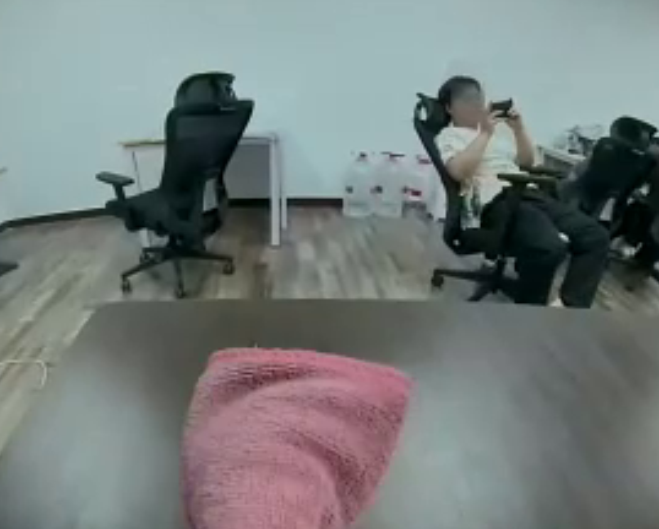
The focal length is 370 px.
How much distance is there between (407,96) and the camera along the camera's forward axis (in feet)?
9.951

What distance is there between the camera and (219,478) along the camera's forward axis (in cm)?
8.9

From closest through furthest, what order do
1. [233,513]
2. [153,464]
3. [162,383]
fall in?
[233,513], [153,464], [162,383]

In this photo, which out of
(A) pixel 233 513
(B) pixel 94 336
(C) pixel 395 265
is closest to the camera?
(A) pixel 233 513

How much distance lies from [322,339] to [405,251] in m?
2.320

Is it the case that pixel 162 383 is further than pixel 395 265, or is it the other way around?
pixel 395 265

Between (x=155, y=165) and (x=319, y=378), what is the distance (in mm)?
2444

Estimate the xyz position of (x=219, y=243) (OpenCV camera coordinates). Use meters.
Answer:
(-0.741, -0.160, 2.494)

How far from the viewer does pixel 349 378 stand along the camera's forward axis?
0.114 meters

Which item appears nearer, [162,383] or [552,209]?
[162,383]

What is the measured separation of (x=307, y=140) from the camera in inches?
120.66

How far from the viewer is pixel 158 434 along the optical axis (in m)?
0.202

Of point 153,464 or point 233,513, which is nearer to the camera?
point 233,513

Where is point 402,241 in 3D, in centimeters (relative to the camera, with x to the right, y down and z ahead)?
(52.5, -17.3, 274.3)

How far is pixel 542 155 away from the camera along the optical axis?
10.634ft

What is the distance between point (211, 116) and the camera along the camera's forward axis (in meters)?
1.543

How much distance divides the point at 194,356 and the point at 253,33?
3108mm

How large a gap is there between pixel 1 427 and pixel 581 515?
1594 mm

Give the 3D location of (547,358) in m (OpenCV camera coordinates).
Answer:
(0.204, 0.076, 0.321)

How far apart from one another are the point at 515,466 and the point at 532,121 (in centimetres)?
366.1

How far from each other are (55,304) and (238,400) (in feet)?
7.153

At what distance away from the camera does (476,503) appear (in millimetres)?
181

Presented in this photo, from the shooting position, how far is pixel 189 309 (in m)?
0.345
